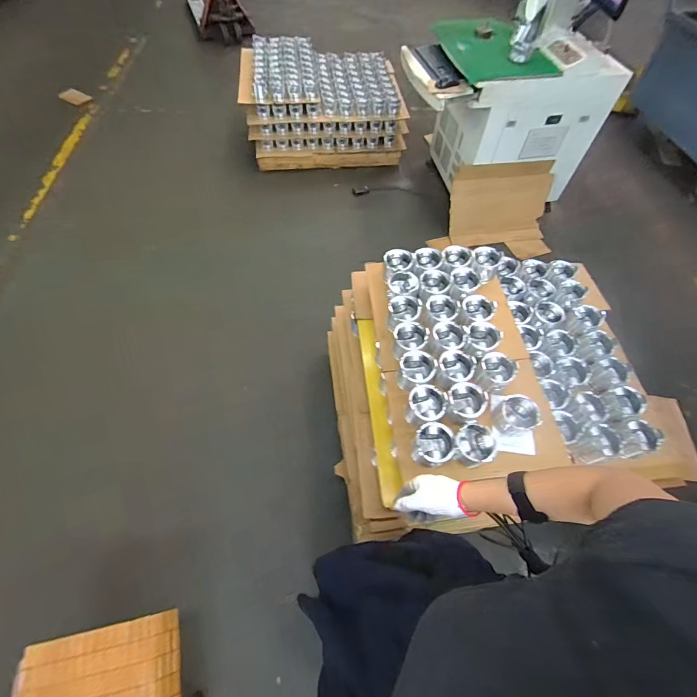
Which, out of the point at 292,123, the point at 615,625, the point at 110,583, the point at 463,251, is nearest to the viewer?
the point at 615,625

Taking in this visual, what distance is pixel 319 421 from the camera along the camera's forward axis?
214.2 cm

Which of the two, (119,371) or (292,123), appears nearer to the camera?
(119,371)

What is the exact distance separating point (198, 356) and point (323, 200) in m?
1.307

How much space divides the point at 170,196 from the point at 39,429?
1495 millimetres

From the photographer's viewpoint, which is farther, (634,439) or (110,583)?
(110,583)

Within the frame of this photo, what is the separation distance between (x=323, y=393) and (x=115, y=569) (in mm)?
1326

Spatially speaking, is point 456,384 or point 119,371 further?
point 119,371

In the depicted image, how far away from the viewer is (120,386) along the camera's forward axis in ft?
5.920

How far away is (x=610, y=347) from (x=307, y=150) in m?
2.264

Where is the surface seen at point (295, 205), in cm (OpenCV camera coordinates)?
(-34.6, -94.2, 226.5)

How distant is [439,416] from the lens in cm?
84.9

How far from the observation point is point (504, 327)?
3.570 ft

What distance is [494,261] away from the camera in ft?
3.663

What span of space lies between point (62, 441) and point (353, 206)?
2.071 meters

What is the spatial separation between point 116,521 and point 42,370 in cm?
79.8

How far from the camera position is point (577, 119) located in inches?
72.05

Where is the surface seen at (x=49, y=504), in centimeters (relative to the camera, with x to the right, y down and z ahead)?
(-129.4, 67.6, 148.8)

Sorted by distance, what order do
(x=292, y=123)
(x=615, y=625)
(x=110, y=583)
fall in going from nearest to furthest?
(x=615, y=625) → (x=110, y=583) → (x=292, y=123)

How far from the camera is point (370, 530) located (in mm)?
1059

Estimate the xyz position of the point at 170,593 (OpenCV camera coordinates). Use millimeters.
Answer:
(-901, 1243, 1745)

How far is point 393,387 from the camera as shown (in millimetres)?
976

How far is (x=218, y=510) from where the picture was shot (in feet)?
6.450
